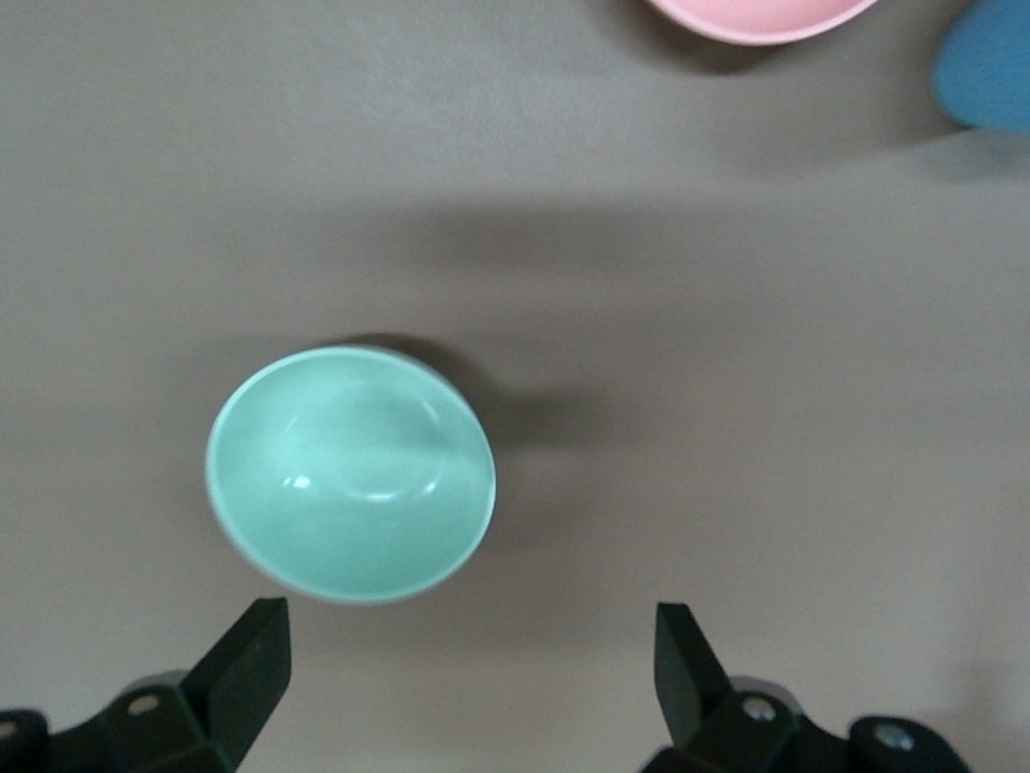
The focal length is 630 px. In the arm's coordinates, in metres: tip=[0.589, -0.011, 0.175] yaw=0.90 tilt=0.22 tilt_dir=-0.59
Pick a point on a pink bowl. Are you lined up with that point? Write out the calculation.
Pink bowl: at (745, 24)
Going straight down, the gripper lands at: (488, 391)
Gap right in the image ≈ 0.107 m
Gap up in the image ≈ 0.166 m
Image right, in the arm's axes = (cos(yaw), sin(yaw)) = (cos(0.90), sin(0.90)) = (0.622, 0.783)
Image up, in the arm's axes = (-sin(yaw), cos(yaw)) = (-0.783, 0.622)
Move = gap right · image right + gap up · image up = 0.107 · (0.622, 0.783) + 0.166 · (-0.783, 0.622) = (-0.063, 0.187) m
Goal = tip + move = (0.589, -0.011) + (-0.063, 0.187) = (0.526, 0.176) m
Length of the move = √((-0.063)² + 0.187²) = 0.197 m
Lined up (within 0.02 m)? 0.197 ≥ 0.02, so no
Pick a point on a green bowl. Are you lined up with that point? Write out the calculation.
Green bowl: at (351, 479)
Going straight down, the gripper lands at: (488, 391)
Gap right in the image ≈ -0.076 m
Gap up in the image ≈ -0.047 m
Image right, in the arm's axes = (cos(yaw), sin(yaw)) = (cos(0.90), sin(0.90)) = (0.622, 0.783)
Image up, in the arm's axes = (-sin(yaw), cos(yaw)) = (-0.783, 0.622)
Move = gap right · image right + gap up · image up = -0.076 · (0.622, 0.783) + (-0.047) · (-0.783, 0.622) = (-0.010, -0.089) m
Goal = tip + move = (0.589, -0.011) + (-0.010, -0.089) = (0.579, -0.100) m
Length of the move = √((-0.010)² + (-0.089)²) = 0.090 m
Lined up (within 0.02 m)? 0.090 ≥ 0.02, so no
